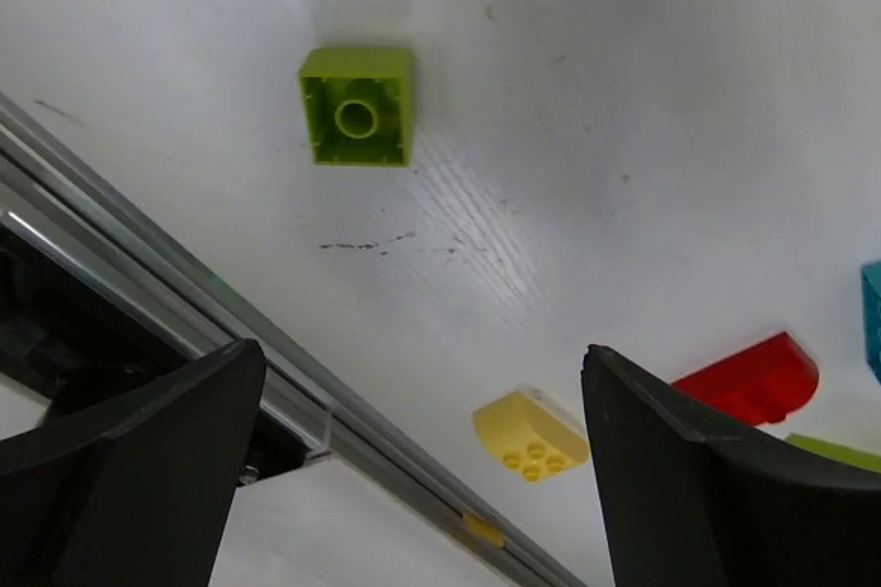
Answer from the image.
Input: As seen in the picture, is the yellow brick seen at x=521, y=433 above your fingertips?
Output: nope
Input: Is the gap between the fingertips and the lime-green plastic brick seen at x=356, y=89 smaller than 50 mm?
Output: nope
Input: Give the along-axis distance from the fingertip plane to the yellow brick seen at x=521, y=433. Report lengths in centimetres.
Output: ~5.2 cm
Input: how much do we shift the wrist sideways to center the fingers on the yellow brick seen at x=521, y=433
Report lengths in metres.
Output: 0.047 m right
